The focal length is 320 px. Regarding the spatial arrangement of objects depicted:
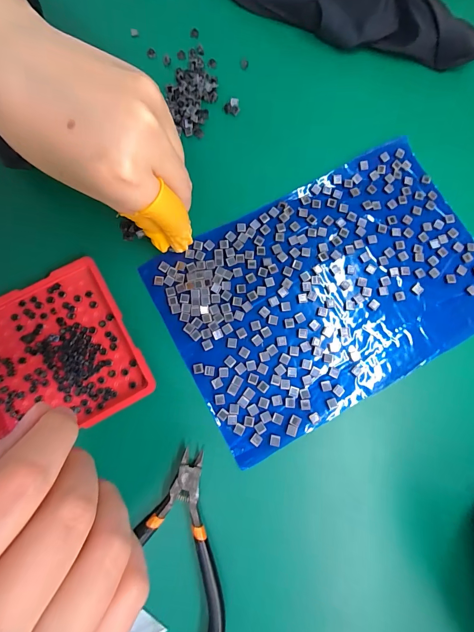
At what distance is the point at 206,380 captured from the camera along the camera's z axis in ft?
0.691

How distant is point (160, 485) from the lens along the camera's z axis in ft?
0.652

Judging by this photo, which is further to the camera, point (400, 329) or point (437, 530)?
point (437, 530)

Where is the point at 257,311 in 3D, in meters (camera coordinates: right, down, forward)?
(0.013, -0.003, 0.220)

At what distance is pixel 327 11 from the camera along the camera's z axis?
0.243 meters

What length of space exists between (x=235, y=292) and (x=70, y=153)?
125 mm

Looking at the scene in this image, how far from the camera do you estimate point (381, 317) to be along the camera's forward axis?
0.229m

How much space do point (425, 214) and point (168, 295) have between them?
7.84 inches

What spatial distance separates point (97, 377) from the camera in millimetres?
203

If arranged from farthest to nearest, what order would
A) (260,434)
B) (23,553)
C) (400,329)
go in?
(400,329) → (260,434) → (23,553)

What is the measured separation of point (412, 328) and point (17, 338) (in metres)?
0.265

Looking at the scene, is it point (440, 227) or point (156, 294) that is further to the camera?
point (440, 227)

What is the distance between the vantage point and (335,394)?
216 mm

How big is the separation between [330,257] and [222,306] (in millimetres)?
85

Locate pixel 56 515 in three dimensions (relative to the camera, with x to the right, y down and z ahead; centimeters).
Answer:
(-5.4, 5.9, 9.4)

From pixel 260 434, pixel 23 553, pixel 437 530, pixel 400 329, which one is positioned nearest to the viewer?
pixel 23 553

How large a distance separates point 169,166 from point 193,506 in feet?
0.623

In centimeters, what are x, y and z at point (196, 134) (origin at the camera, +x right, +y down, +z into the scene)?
(-3.2, -13.8, 23.7)

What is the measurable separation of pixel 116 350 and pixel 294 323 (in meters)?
0.120

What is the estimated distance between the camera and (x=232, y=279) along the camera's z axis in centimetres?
22.2

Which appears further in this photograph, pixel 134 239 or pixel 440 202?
pixel 440 202

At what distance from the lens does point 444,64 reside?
261 mm

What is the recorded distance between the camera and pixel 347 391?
218mm
